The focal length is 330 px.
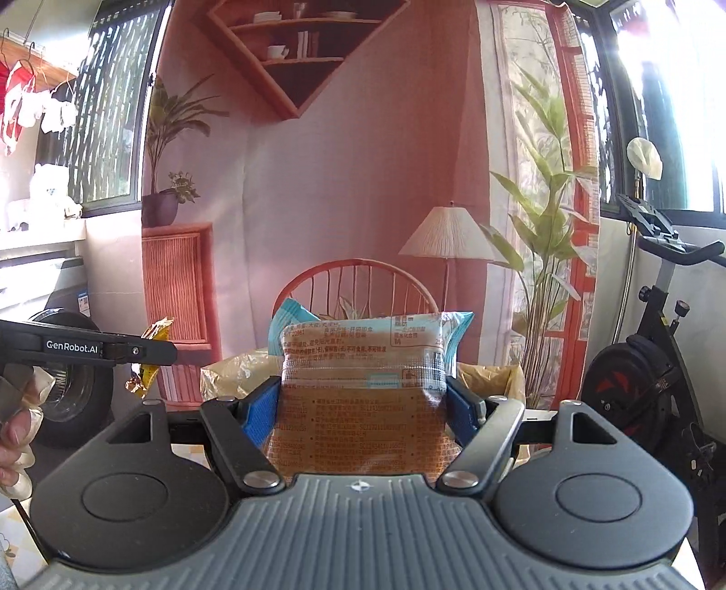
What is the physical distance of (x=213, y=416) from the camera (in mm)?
81

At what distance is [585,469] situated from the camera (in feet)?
0.168

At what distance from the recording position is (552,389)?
2.844 ft

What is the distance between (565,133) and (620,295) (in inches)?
32.09

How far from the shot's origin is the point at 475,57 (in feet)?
2.192

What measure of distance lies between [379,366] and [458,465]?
0.203 ft

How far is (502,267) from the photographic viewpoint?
785 millimetres

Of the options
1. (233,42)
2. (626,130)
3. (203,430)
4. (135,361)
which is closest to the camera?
(203,430)

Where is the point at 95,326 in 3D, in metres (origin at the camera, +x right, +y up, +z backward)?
(-0.930, -0.096, -0.919)

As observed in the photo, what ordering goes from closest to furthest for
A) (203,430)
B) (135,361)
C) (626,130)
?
(203,430), (135,361), (626,130)

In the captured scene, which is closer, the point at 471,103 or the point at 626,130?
the point at 471,103

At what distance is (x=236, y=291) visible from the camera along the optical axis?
73.8 cm

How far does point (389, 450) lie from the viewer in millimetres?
111

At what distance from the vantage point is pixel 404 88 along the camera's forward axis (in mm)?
677

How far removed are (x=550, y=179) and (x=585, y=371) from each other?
0.869m

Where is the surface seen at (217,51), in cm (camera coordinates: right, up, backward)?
(-35.6, 61.5, -61.8)

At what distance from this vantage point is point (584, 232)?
783 mm

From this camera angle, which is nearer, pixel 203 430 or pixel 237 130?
pixel 203 430

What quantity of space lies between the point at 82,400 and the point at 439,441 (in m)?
1.307

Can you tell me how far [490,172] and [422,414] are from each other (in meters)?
0.768

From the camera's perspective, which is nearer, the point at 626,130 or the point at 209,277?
the point at 209,277

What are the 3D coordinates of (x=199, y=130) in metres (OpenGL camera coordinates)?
(-0.376, 0.394, -0.656)

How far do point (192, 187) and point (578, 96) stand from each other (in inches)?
42.54
